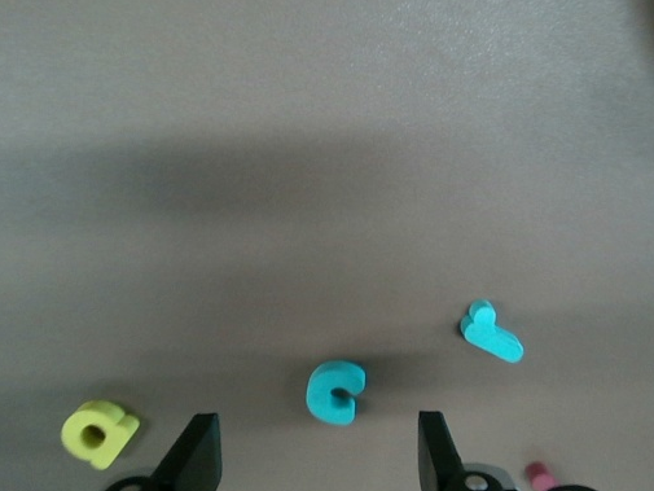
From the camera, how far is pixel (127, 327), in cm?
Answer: 20.4 cm.
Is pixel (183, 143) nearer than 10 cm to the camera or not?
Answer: No.
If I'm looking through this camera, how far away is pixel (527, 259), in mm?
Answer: 190 mm.
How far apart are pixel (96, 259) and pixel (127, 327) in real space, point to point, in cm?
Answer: 3.0 cm.
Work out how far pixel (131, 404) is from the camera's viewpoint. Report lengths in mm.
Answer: 214 mm.
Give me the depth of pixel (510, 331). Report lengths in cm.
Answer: 19.8 cm.
